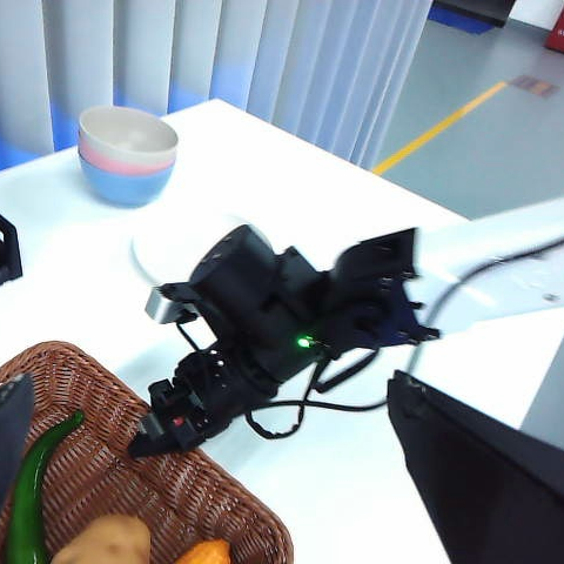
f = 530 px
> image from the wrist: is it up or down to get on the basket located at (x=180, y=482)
Move down in the image.
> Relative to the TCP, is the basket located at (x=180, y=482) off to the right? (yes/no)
No
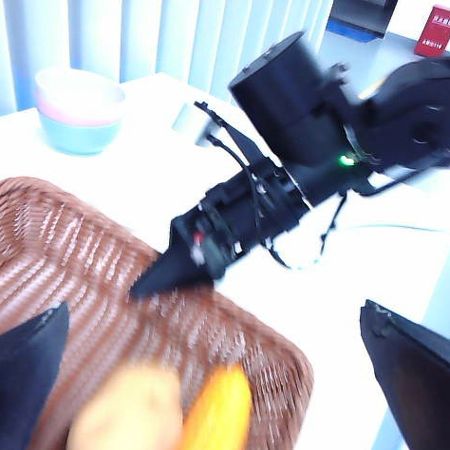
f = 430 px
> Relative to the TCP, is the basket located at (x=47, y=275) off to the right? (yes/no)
No
